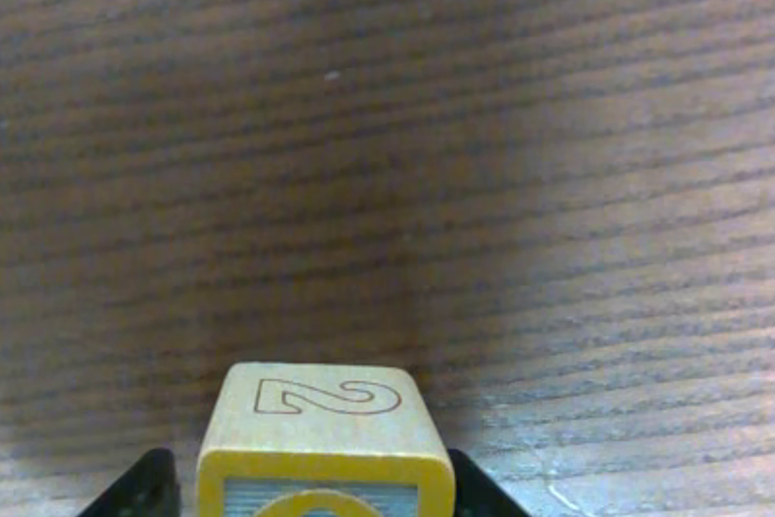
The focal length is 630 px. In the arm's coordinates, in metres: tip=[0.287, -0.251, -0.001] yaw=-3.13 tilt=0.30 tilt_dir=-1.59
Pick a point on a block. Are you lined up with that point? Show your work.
Block: pixel (325, 467)
Going straight down, the gripper lands at: (290, 486)
Error right in the picture ≈ 0.003 m
Error up in the picture ≈ 0.013 m
Picture right, in the arm's axes = (cos(yaw), sin(yaw)) = (cos(-3.13), sin(-3.13)) = (-1.000, -0.012)
Picture up, in the arm's axes = (-sin(yaw), cos(yaw)) = (0.012, -1.000)
Move = error right · picture right + error up · picture up = 0.003 · (-1.000, -0.012) + 0.013 · (0.012, -1.000) = (-0.003, -0.013) m
New position = tip + move = (0.287, -0.251) + (-0.003, -0.013) = (0.284, -0.264) m
Distance to move = √((-0.003)² + (-0.013)²) = 0.013 m
Lined up (within 0.02 m)? 0.013 < 0.02, so yes
